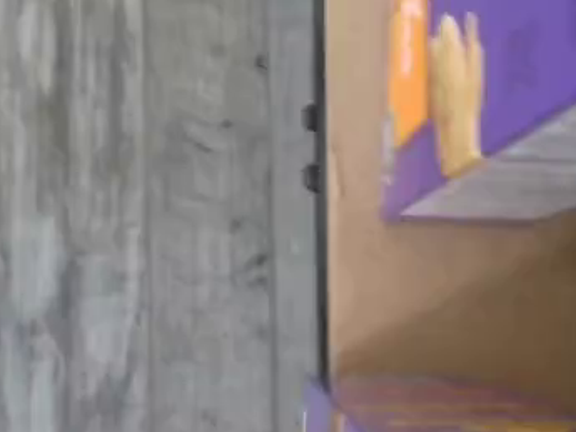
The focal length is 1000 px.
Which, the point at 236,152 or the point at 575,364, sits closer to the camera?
the point at 575,364

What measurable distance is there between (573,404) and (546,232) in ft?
0.180

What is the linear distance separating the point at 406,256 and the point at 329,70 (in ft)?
0.210

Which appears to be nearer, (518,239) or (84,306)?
(518,239)

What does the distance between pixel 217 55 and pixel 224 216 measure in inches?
2.41

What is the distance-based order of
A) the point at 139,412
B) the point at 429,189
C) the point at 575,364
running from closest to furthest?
the point at 429,189 → the point at 575,364 → the point at 139,412

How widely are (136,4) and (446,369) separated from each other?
0.602ft

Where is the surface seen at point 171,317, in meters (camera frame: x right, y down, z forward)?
(-0.044, 0.039, 0.379)

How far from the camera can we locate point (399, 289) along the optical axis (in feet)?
1.041

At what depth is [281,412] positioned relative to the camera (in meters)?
0.378

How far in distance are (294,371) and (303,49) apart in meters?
0.124

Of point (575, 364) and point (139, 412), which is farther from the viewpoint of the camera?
point (139, 412)

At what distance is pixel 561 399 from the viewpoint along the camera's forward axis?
1.033 feet

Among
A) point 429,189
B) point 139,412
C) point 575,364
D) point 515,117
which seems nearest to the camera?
point 515,117

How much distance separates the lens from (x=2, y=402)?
0.372m

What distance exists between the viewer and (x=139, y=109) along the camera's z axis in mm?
386

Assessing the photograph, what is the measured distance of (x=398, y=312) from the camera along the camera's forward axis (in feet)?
1.038

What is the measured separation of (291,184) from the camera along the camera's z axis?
1.270 ft

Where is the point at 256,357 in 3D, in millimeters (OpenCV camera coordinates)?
(-12, 54, 380)

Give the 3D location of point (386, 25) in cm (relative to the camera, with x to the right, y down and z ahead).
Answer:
(3.1, -6.0, 32.7)

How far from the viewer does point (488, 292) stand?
31.8 cm

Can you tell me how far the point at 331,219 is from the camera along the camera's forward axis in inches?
12.62
